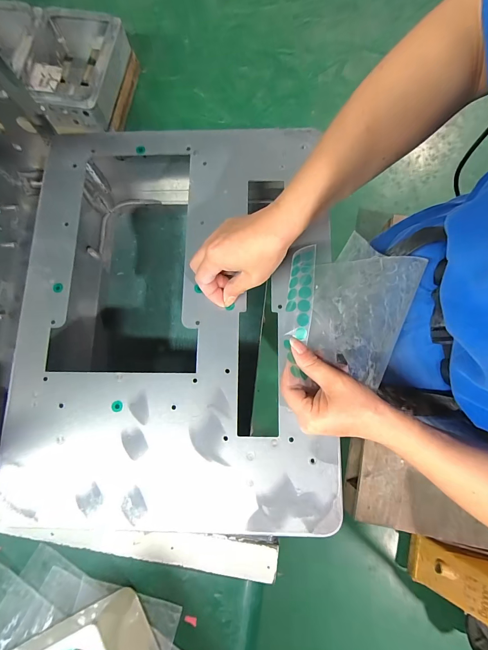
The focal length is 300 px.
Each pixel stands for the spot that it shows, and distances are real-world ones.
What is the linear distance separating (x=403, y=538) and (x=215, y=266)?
1271mm

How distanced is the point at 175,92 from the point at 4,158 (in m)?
1.24

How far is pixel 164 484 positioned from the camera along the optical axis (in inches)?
11.31

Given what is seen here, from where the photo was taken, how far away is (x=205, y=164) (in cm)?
38.2

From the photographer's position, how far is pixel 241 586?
0.37 metres

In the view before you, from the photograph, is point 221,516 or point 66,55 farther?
point 66,55

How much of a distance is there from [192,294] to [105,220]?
26.4 cm

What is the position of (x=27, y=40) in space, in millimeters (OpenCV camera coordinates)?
(-894, -1166, 1321)

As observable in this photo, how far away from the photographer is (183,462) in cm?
29.4

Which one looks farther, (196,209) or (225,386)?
(196,209)

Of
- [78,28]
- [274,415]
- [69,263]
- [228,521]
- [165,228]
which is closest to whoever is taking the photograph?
[228,521]

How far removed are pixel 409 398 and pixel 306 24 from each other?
1.95 meters

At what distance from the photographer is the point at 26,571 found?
1.259 ft

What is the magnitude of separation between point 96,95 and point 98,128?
111 mm

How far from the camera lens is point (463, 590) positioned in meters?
0.84

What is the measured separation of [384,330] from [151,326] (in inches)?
13.16

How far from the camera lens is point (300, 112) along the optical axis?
1486mm

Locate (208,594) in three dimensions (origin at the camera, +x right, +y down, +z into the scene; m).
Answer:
(-0.046, 0.355, 0.371)

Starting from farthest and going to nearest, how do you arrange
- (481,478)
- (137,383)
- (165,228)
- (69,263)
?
(165,228) → (69,263) → (137,383) → (481,478)

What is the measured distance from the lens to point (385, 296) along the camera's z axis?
0.952 ft

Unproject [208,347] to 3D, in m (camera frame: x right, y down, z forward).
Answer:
(-0.038, 0.026, 0.323)

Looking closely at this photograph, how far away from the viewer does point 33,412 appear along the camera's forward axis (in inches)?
12.21

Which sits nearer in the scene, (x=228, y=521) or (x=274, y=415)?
(x=228, y=521)
